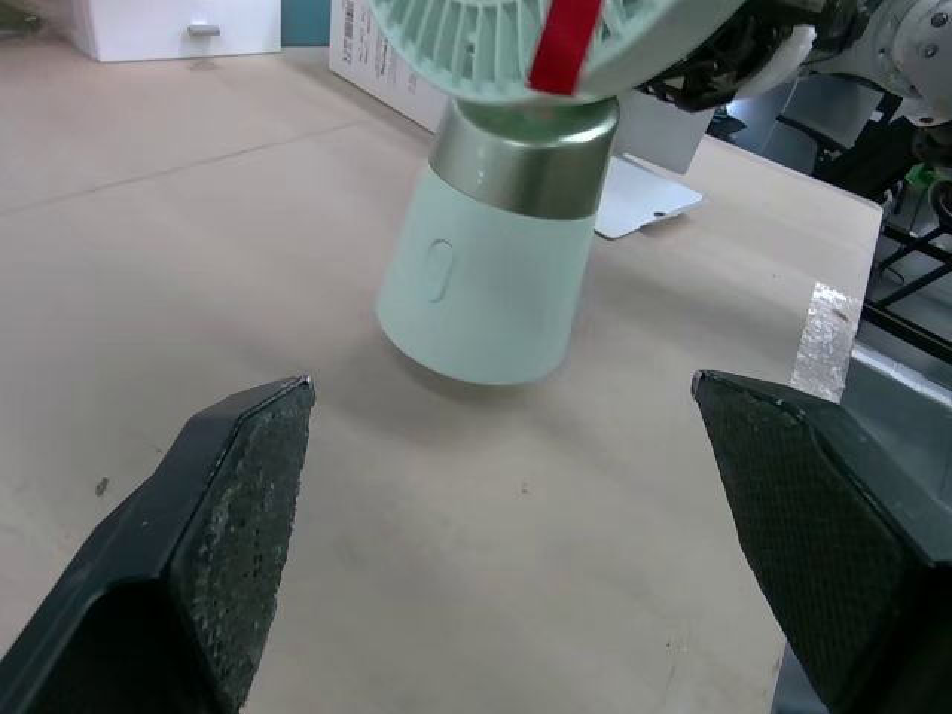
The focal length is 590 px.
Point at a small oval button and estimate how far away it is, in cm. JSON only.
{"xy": [438, 268], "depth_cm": 22.0}
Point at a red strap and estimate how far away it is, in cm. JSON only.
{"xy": [570, 23], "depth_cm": 14.7}
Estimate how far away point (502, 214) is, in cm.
20.3
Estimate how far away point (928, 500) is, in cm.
6.0
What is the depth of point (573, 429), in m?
0.256
